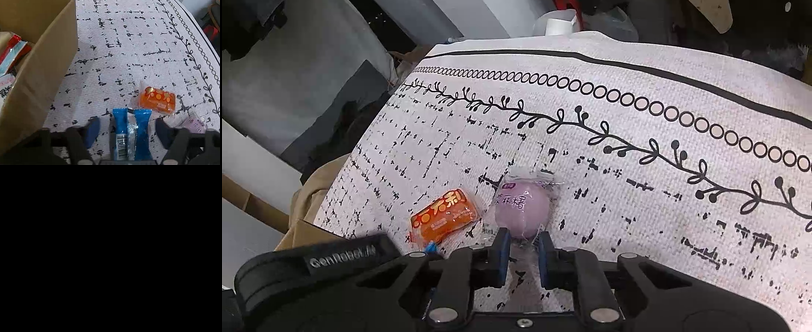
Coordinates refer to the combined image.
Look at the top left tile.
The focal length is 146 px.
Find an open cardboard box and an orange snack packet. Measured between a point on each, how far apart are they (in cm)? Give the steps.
Open cardboard box: pixel (37, 65), depth ≈ 8.5 cm
Orange snack packet: pixel (157, 100), depth ≈ 16.3 cm
Offset in the image plane ≈ 9.9 cm
Depth offset = 16.3 - 8.5 = 7.8 cm
Total distance = √(offset in the image plane² + depth offset²) = √(9.9² + 7.8²) = 12.6 cm
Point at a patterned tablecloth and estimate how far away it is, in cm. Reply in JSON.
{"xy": [129, 33], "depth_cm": 22.7}
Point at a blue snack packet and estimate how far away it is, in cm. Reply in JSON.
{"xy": [132, 135], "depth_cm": 13.8}
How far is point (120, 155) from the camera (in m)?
0.133
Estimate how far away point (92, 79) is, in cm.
17.6
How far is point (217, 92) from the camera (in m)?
0.218
